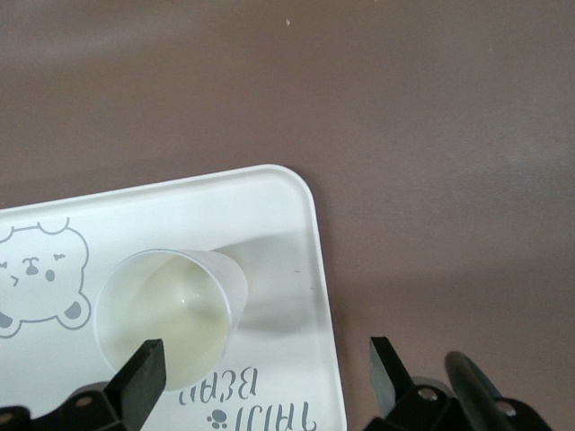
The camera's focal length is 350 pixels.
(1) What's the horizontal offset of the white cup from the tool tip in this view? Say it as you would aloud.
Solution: Left by three inches.
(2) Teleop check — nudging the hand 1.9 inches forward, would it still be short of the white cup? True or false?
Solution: True.
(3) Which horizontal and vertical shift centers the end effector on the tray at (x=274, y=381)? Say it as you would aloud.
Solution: Right by zero inches; down by three inches.
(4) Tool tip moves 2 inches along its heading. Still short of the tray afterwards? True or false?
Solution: True.
